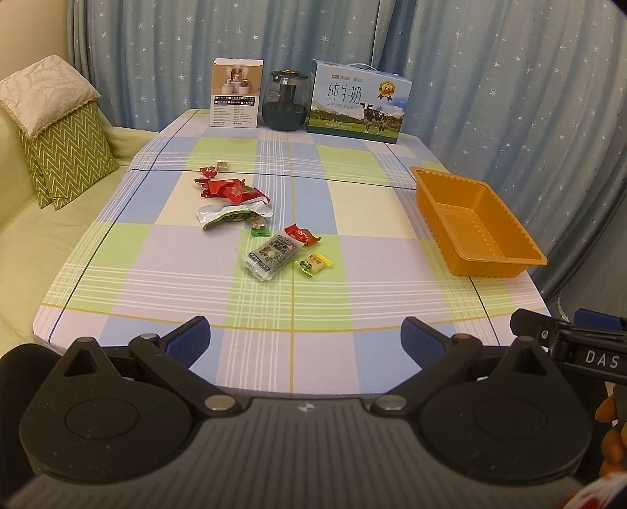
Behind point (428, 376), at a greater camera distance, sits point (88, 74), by 92.5 centimetres.
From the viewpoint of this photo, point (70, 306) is 28.4 centimetres away.
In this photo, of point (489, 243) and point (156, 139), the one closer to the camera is point (489, 243).
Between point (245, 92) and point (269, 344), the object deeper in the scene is point (245, 92).
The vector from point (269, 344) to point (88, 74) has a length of 161.8 centimetres.
